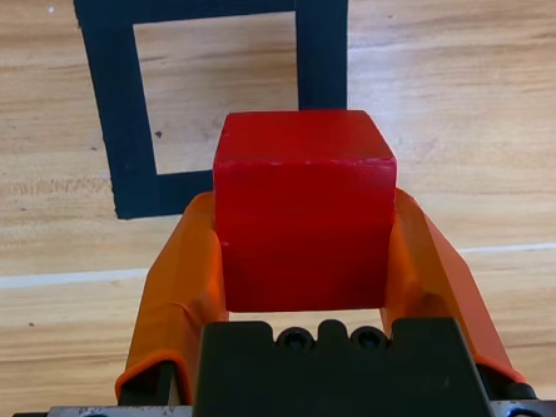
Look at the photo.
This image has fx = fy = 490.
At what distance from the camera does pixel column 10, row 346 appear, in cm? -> Around 25.0 centimetres
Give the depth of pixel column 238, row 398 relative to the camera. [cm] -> Around 7.0 centimetres
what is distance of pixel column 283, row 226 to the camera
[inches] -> Around 4.4 inches
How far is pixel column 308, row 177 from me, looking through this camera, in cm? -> Around 10.5 centimetres
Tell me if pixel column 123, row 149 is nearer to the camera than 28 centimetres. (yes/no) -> Yes
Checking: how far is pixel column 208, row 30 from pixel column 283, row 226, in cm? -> Around 10.7 centimetres
